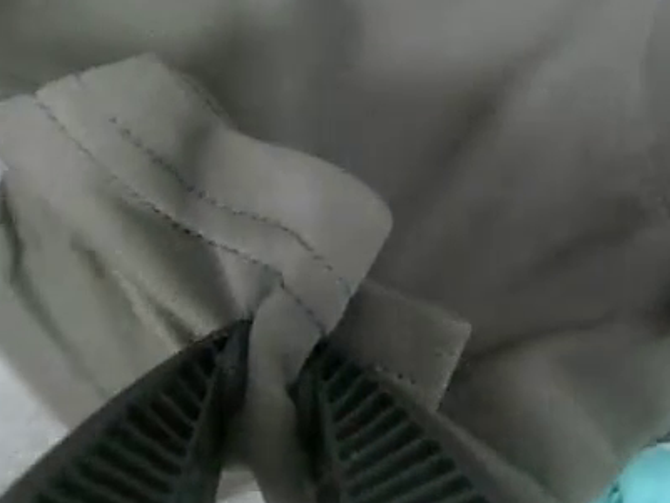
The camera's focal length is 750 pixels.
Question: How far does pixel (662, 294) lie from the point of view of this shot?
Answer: Maybe 211 millimetres.

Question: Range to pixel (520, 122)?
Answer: I'd say 193 millimetres.

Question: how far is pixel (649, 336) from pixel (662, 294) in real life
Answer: I get 13 millimetres.

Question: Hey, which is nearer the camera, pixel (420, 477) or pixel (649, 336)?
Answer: Pixel (420, 477) is closer to the camera.

